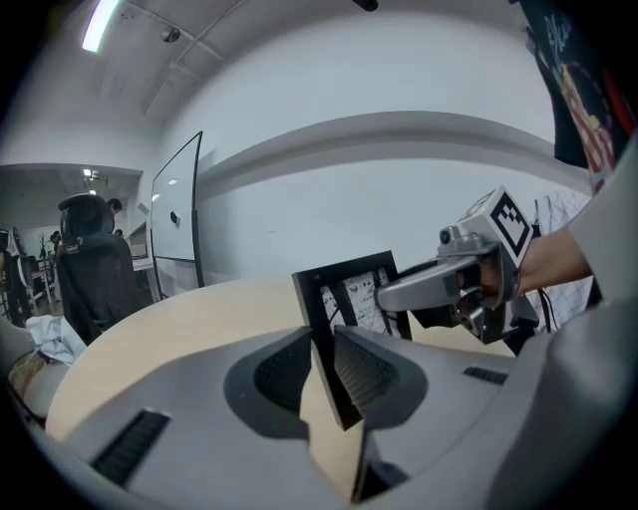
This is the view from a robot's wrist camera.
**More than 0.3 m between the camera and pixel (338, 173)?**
yes

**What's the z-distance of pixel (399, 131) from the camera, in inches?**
Looking through the camera, pixel (399, 131) is about 22.2 in away.

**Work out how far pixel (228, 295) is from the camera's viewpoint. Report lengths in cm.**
The camera is separated from pixel (228, 295) by 52.0 cm.

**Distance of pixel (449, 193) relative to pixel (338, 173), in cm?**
Going straight from pixel (338, 173) to pixel (449, 193) covers 54.9 cm.

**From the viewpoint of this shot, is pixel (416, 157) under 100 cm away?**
yes

